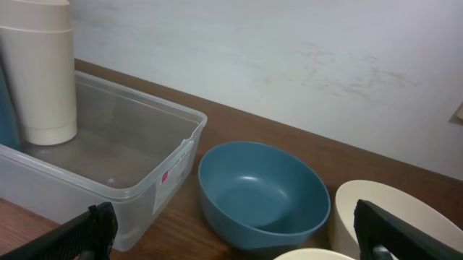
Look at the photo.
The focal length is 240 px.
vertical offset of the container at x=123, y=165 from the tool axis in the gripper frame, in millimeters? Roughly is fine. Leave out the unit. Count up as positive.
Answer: -127
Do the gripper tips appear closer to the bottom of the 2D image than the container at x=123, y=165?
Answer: yes
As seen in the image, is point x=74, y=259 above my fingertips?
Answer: no
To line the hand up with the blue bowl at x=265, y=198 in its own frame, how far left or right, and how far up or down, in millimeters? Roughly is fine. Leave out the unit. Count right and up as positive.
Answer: (54, -173)
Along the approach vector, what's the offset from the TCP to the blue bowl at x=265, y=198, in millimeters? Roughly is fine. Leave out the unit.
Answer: 209
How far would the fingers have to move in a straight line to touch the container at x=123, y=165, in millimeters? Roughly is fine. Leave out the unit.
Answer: 308
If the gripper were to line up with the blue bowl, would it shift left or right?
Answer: right
